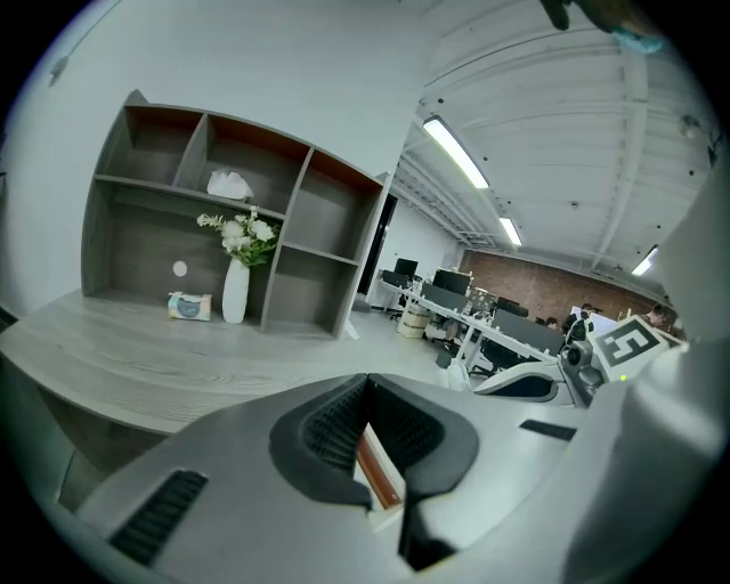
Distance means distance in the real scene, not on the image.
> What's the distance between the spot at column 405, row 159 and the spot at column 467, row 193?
That's roughly 1354 mm.
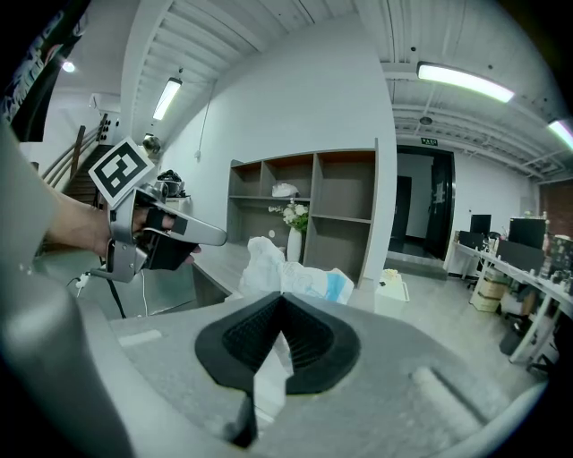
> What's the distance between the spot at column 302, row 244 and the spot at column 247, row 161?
That's roughly 723 mm.
